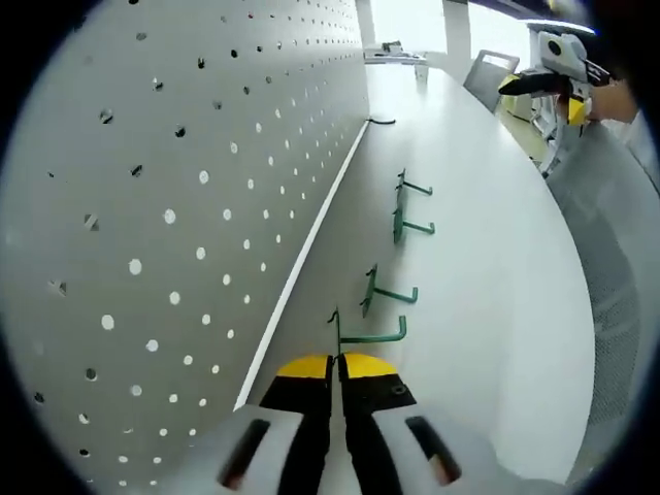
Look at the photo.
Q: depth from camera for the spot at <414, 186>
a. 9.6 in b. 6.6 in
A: a
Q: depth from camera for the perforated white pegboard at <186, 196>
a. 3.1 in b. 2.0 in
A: a
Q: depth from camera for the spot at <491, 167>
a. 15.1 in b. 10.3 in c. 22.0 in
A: b
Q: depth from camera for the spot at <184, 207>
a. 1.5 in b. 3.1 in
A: b
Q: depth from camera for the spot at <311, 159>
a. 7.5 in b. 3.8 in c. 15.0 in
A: a
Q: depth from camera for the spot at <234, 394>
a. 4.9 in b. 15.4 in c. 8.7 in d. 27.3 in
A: a
